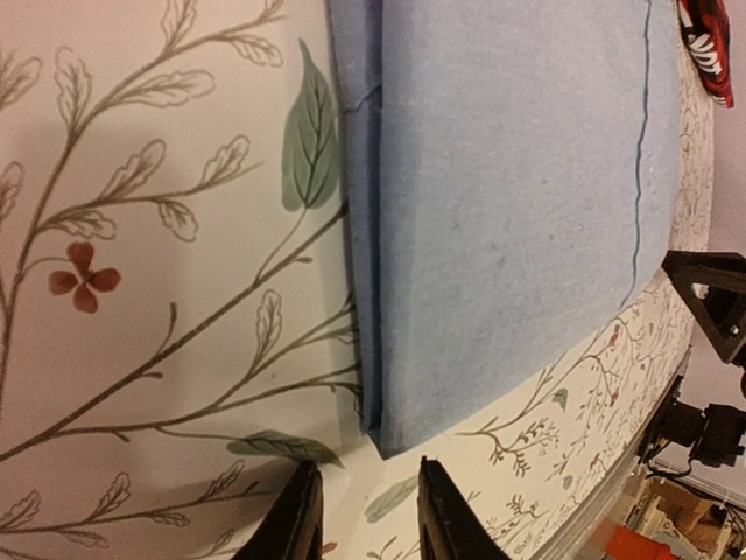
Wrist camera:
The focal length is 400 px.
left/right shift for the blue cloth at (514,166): Right by 4.1 cm
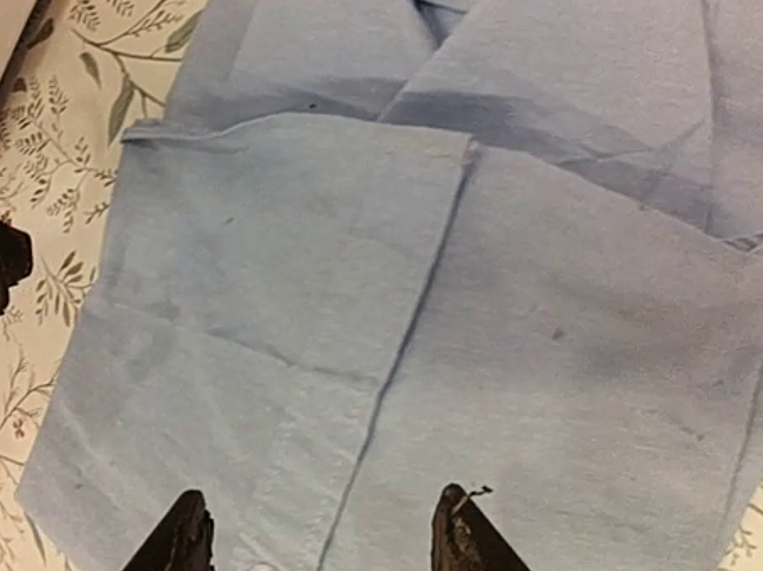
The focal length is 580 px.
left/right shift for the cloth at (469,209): Right by 4.5 cm
